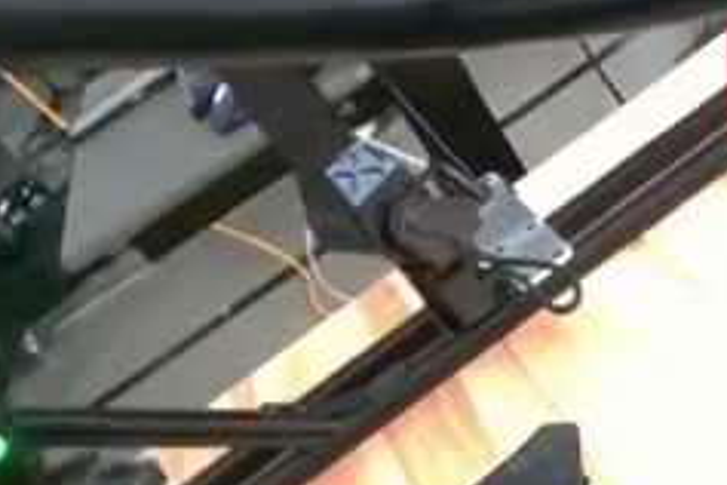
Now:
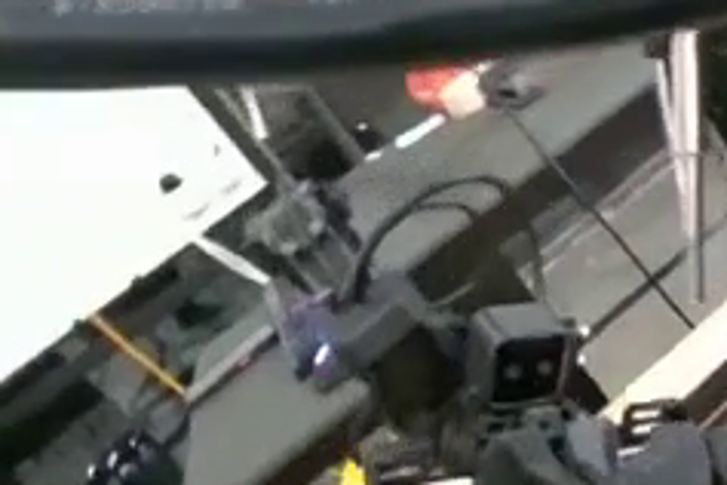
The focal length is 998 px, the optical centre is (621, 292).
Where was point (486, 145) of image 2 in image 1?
out of view
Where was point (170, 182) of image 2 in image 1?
out of view
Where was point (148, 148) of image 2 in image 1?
out of view
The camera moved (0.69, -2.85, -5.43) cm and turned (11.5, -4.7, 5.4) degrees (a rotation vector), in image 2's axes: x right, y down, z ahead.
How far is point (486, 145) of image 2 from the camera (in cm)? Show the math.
Match in image 1: out of view, so can't triangulate
Estimated depth ≈ 126.0 cm
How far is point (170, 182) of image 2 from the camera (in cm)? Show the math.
Match in image 1: out of view, so can't triangulate
Estimated depth ≈ 298.1 cm
